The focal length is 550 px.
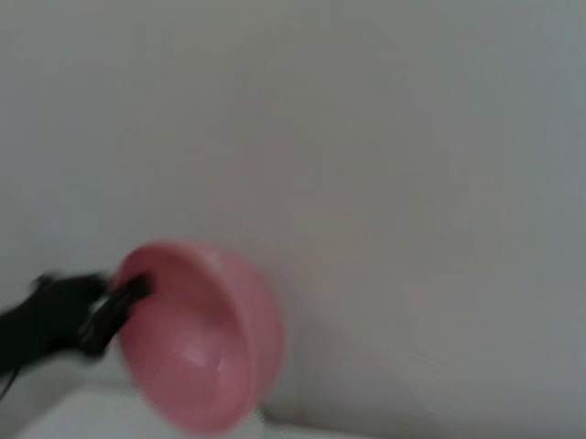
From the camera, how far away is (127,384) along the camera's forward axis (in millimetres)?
797
